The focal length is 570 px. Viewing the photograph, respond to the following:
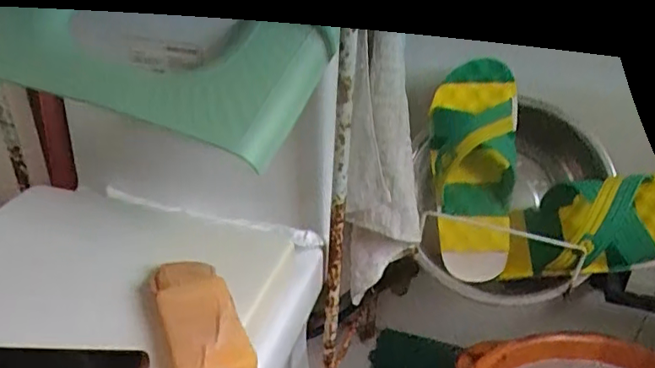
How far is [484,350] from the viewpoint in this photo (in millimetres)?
686

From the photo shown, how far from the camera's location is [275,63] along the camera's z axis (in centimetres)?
44.3

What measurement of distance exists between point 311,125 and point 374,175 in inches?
3.92

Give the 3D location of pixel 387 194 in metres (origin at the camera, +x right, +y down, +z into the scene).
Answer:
(0.064, 0.011, 0.610)

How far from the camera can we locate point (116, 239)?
25.15 inches

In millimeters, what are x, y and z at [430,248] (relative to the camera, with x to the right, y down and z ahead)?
(128, 80, 708)

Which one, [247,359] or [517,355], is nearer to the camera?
[247,359]

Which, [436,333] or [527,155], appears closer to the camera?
[527,155]

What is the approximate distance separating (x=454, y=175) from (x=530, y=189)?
0.171 m

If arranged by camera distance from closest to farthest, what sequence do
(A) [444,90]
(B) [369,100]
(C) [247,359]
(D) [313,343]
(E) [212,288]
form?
(C) [247,359]
(E) [212,288]
(B) [369,100]
(A) [444,90]
(D) [313,343]

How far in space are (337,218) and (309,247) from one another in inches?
2.00

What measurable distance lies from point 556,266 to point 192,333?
1.345 ft

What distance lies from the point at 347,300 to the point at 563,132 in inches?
14.02

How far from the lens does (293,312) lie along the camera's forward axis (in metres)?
0.588

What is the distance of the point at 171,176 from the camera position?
634 millimetres

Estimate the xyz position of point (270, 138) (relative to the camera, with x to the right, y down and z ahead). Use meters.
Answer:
(-0.049, -0.039, 0.489)

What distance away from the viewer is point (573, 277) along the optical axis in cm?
64.1

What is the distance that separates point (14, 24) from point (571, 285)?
1.969ft

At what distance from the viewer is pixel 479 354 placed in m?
0.682

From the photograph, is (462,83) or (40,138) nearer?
(462,83)

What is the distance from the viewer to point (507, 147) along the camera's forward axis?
65.9cm

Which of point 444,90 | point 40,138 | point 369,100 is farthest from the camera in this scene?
point 40,138

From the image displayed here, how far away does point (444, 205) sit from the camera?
679mm
